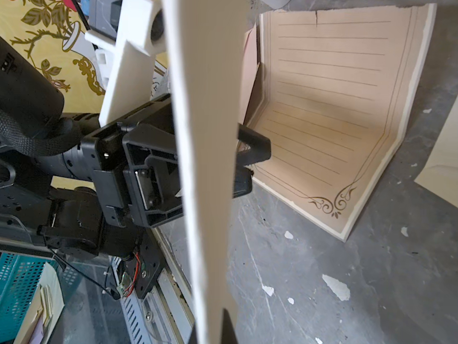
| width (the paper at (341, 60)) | 6.5 inches. |
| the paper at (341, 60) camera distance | 11.0 inches. |
